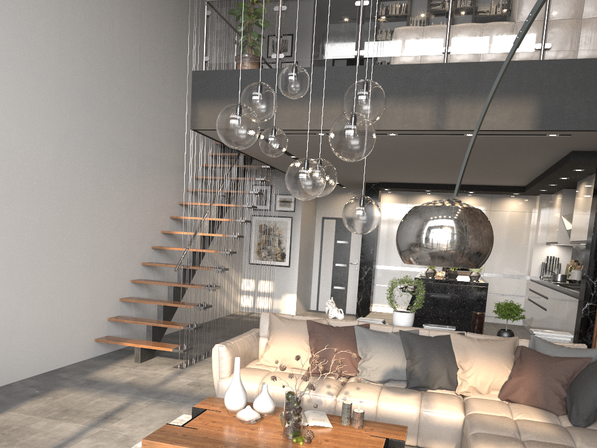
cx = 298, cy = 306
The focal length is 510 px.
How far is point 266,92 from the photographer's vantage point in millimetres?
2899

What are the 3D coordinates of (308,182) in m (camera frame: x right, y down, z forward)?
(0.05, -0.70, 2.85)

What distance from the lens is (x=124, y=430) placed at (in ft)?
13.0

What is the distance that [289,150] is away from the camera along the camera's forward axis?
21.1 ft

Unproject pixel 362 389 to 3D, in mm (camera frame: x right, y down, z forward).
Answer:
(512, 659, 4092)

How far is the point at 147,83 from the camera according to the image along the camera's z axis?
21.9ft

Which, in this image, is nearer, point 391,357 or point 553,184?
point 391,357

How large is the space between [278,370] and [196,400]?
0.85 metres

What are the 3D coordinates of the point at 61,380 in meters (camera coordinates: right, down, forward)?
(-2.39, 0.74, 5.14)

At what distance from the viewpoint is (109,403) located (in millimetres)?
4542

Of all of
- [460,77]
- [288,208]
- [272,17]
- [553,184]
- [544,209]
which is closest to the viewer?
[460,77]

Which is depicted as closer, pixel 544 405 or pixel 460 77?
pixel 544 405

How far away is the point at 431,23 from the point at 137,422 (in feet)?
14.6

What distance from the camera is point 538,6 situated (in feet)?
4.11

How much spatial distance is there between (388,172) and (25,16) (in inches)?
199

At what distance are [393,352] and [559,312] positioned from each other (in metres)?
3.25

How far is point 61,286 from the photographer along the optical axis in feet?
18.0

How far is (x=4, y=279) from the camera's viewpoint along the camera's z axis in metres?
4.77

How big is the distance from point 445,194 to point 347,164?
281 centimetres

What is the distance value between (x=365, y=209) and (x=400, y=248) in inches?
55.7

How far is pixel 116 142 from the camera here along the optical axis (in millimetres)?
6157

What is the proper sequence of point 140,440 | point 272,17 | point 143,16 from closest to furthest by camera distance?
point 140,440 → point 272,17 → point 143,16
